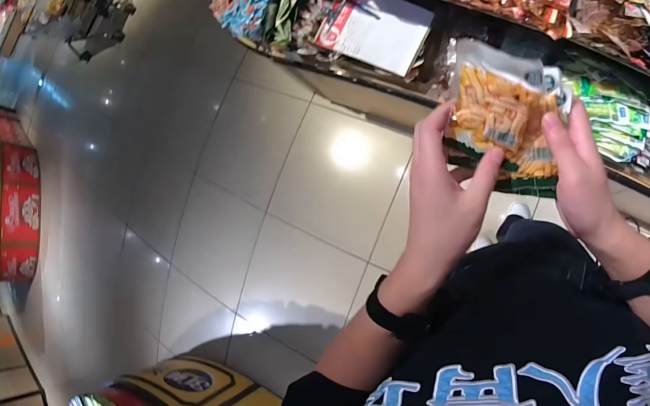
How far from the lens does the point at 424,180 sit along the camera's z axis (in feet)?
0.932

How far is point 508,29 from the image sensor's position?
30.26 inches

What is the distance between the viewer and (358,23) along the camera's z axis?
2.925ft

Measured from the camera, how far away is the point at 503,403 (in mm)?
193

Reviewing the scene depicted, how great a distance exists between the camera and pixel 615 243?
0.225 meters

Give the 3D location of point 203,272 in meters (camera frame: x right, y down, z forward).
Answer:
(-0.696, 0.375, 1.872)

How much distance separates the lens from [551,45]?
2.292 feet

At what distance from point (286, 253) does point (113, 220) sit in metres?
1.320

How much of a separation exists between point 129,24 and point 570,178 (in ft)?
10.314

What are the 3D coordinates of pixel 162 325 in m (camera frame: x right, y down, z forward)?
(-1.081, 0.739, 1.977)

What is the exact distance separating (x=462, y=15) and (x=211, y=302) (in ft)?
5.932

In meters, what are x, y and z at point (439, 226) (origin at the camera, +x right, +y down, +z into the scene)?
(0.094, 0.020, 0.279)

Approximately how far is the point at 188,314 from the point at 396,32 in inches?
71.54

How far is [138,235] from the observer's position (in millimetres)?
2041

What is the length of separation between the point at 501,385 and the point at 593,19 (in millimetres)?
725

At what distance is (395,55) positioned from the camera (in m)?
0.884

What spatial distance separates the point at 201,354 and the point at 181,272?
1.589ft

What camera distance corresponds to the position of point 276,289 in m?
1.761
